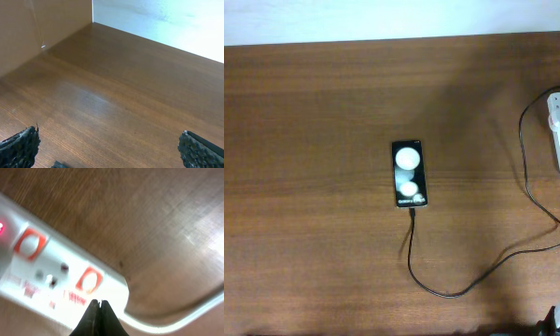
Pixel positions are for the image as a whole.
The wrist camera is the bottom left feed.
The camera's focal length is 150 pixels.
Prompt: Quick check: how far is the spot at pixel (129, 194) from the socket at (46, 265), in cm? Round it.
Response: 9 centimeters

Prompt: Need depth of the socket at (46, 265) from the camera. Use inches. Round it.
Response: 4 inches

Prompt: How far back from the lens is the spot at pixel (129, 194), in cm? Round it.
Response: 13 centimeters

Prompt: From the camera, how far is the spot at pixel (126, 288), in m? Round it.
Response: 0.14 meters

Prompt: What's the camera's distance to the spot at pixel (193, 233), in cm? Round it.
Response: 15 centimeters

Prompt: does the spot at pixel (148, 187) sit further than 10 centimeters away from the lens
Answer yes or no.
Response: yes

